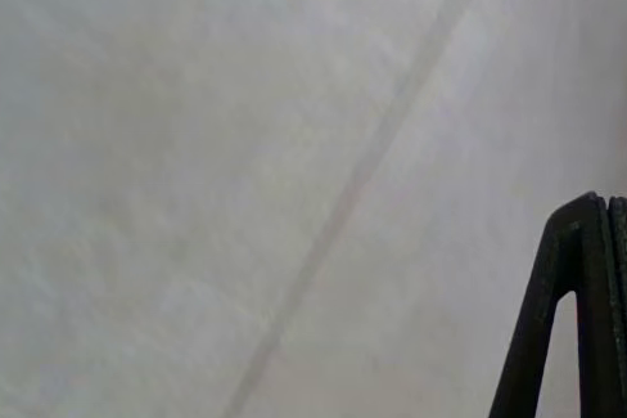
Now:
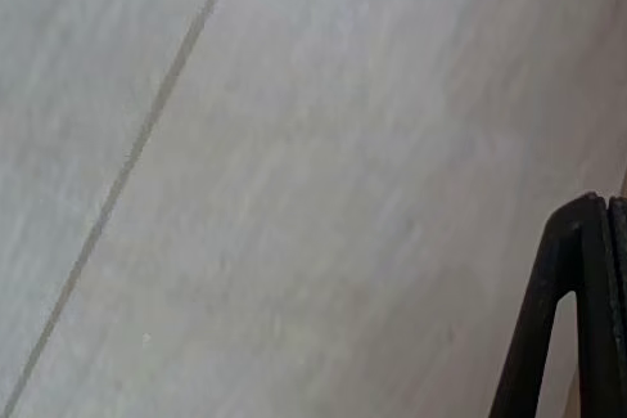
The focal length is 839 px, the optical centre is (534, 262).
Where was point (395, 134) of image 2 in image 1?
[520, 258]
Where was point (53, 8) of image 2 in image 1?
[249, 160]
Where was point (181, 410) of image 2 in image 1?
out of view
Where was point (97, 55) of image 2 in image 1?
[281, 197]
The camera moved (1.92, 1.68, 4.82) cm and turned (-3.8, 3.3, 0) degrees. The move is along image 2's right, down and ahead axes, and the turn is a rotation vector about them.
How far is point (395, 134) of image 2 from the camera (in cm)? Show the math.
Same point in image 1: (520, 258)
Lens distortion: small
With the camera's turn undone = (520, 258) rotated by (3.8, -3.3, 0) degrees = (471, 202)
Disparity in x = 471 - 395 = 76 px
Pixels from centre = 471 - 534 = -63 px
Depth = (focal length * move right - pixels from centre * move ahead) / disparity = (839 * 1.92 - (-63) * 4.82) / 76 = (1610.88 - (-303.66)) / 76 = 1914.54 / 76 = 25.2 cm
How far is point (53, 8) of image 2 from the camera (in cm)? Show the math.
Same point in image 1: (249, 160)
Lens distortion: small
With the camera's turn undone = (249, 160) rotated by (3.8, -3.3, 0) degrees = (191, 100)
Disparity in x = 191 - 53 = 138 px
Pixels from centre = 191 - 534 = -343 px
Depth = (focal length * move right - pixels from centre * move ahead) / disparity = (839 * 1.92 - (-343) * 4.82) / 138 = (1610.88 - (-1653.26)) / 138 = 3264.14 / 138 = 23.7 cm
